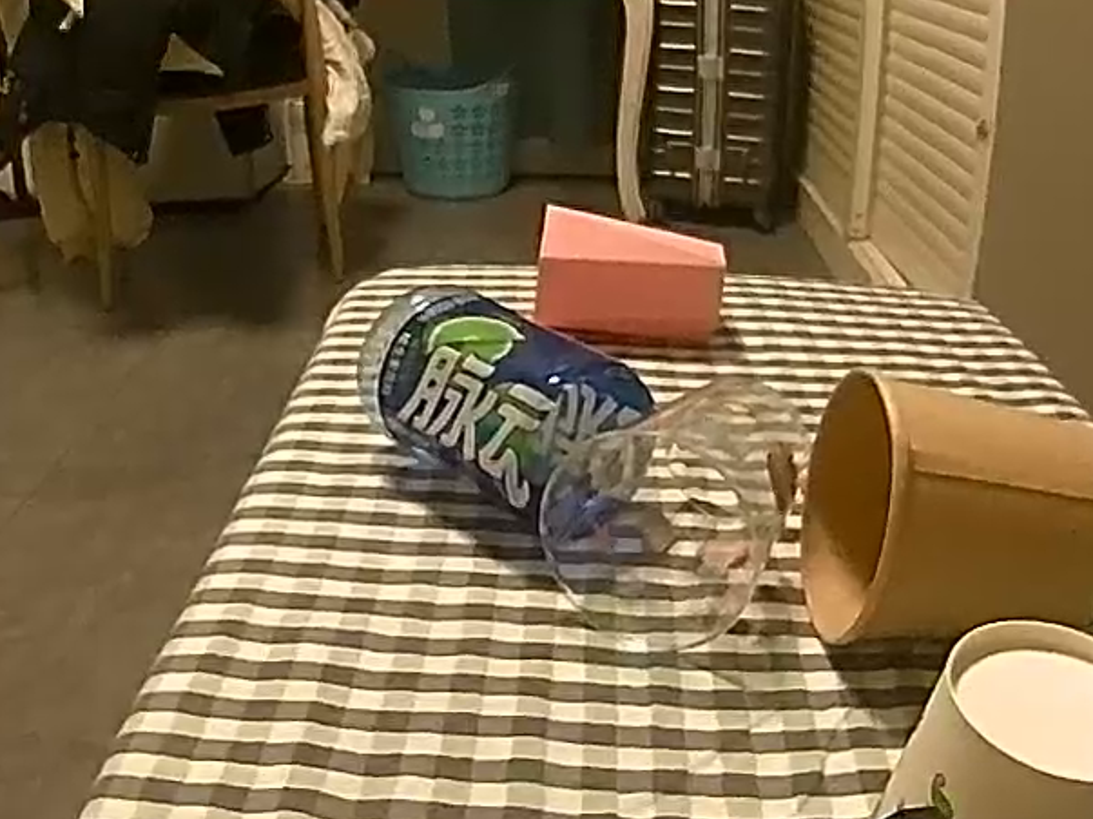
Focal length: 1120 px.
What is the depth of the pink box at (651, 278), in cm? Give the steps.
Real span ≈ 9.3 cm
Opposite edges: (539, 268), (722, 285)
Apparent span = sqrt((722 - 539)^2 + (285 - 268)^2) = 184 px
Distance from the camera = focal length * real span / apparent span = 1120 * 9.3 / 184 = 56.6 cm
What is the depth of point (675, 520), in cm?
37.2
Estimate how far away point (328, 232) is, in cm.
206.8
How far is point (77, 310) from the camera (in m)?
2.065
